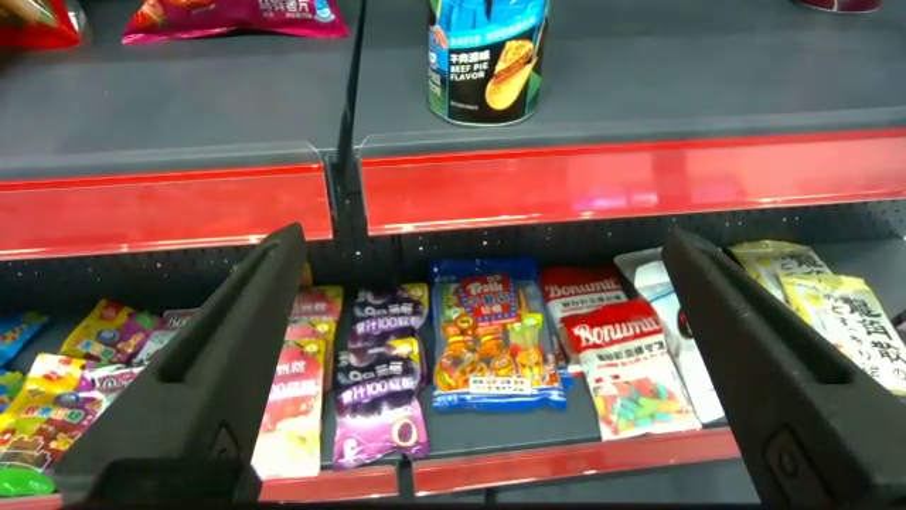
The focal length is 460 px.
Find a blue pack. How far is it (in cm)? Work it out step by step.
Pixel: (496, 369)
Opposite edges: (436, 336), (551, 333)
Size in pixels = √((551 - 436)² + (336 - 333)²) = 115 px
Actual size ≈ 15.3 cm
Depth = focal length · actual size / size in pixels = 460 · 15.3 / 115 = 61.2 cm
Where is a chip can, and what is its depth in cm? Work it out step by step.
Pixel: (486, 33)
Opposite edges: (429, 63), (541, 63)
Size in pixels = 541 - 429 = 112 px
Actual size ≈ 5.8 cm
Depth = focal length · actual size / size in pixels = 460 · 5.8 / 112 = 23.8 cm
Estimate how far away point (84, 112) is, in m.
0.278
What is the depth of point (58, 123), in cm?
26.8
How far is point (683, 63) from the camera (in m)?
0.314
